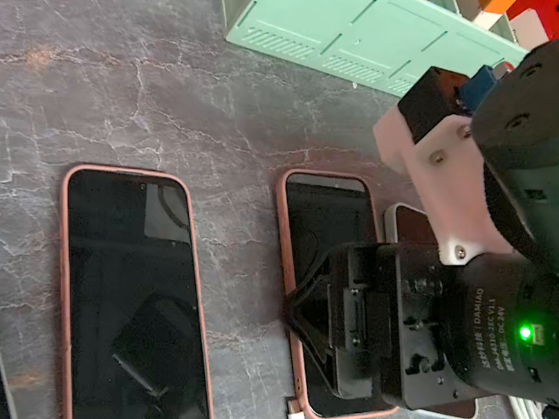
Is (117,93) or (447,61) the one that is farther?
(447,61)

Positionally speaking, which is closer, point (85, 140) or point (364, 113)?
point (85, 140)

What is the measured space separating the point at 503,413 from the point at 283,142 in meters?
0.266

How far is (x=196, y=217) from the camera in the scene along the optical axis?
284 mm

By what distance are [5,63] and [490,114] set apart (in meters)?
0.241

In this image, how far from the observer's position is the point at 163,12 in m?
0.329

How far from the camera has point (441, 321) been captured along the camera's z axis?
21.9cm

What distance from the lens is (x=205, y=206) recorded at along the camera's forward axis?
29.2 centimetres

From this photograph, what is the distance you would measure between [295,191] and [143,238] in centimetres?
12.2

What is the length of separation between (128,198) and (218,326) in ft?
0.283

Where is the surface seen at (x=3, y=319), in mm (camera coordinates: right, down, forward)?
(-128, 48, 200)

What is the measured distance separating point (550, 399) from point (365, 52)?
0.940 feet

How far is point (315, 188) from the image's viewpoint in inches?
13.58

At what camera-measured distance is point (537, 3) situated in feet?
1.500

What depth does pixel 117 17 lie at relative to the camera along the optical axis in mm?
302

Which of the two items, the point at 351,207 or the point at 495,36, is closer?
the point at 351,207

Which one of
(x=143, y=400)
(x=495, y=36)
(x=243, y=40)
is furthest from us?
(x=495, y=36)

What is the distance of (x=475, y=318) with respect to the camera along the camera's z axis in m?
0.206

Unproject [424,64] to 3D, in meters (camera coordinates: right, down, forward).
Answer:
(0.122, -0.118, 0.430)

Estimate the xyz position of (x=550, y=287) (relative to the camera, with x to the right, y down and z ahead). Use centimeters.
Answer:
(9.9, 2.8, 18.9)

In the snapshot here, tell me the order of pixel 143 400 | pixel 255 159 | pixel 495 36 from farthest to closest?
pixel 495 36 > pixel 255 159 > pixel 143 400

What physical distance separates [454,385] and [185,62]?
0.248 m

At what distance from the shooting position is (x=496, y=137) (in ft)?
0.450
